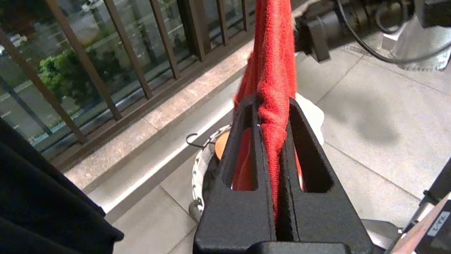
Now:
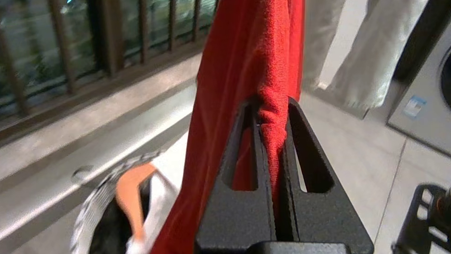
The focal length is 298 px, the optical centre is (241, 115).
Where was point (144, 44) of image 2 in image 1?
[223, 25]
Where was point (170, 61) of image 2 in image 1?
[247, 38]
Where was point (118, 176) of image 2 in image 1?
[215, 139]
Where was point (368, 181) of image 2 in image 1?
[441, 134]
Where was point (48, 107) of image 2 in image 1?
[162, 89]
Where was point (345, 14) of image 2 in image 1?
out of view
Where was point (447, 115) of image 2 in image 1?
out of view
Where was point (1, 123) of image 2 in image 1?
[136, 104]
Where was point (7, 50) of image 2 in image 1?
[134, 54]
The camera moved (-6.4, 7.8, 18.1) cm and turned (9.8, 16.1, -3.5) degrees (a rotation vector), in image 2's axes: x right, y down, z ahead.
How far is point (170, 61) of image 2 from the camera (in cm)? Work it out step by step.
In image 1: (247, 38)
Lens distortion: small
With the camera's turn undone = (247, 38) rotated by (-9.8, -16.1, 3.5) degrees = (166, 87)
Parallax in y = 87 − 61 = 26 px
Pixels from centre = 87 − 115 = -28 px
Depth = (focal length × move down − pixels from centre × move ahead) / parallax = (298 × 7.8 − (-28) × 18.1) / 26 = (2324.4 − (-506.8)) / 26 = 2831.2 / 26 = 108.9 cm
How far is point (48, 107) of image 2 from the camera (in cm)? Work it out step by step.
In image 1: (162, 89)
Lens distortion: small
With the camera's turn undone = (162, 89) rotated by (-9.8, -16.1, 3.5) degrees = (63, 132)
Parallax in y = 132 − 107 = 25 px
Pixels from centre = 132 − 115 = 17 px
Depth = (focal length × move down − pixels from centre × move ahead) / parallax = (298 × 7.8 − 17 × 18.1) / 25 = (2324.4 − 307.7) / 25 = 2016.7 / 25 = 80.7 cm
